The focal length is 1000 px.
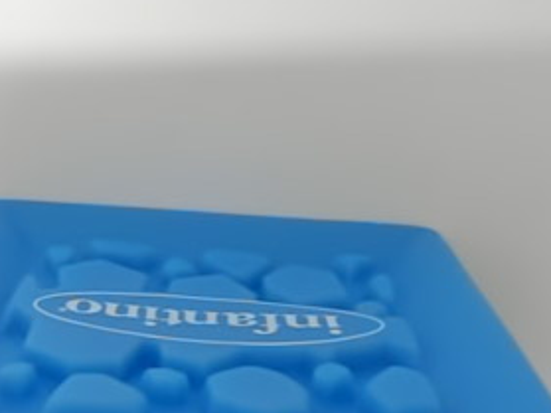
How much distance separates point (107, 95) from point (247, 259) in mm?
25

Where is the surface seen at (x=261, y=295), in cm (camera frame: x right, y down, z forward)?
(-0.1, 0.9, 9.8)

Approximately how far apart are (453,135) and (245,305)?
36 millimetres

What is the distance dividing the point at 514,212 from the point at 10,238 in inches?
2.26

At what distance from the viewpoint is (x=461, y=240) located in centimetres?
11.9

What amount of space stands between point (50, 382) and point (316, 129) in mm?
48

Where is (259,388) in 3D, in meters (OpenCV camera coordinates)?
(-0.001, 0.014, 0.078)

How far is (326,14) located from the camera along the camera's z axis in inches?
4.34

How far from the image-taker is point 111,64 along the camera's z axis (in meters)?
0.11

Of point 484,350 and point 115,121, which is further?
point 115,121

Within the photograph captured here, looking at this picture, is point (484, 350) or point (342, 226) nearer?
point (484, 350)

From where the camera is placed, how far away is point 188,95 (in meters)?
0.11

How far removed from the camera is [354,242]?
0.368 ft

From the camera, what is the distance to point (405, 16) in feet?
0.36

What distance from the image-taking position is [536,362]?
12.4 centimetres

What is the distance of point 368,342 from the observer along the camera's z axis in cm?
8.7

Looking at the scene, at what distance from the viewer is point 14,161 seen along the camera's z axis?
0.11m

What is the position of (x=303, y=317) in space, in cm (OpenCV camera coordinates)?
(0.2, 1.0, 9.1)

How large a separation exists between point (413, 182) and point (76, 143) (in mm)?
39

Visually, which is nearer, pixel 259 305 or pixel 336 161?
pixel 259 305
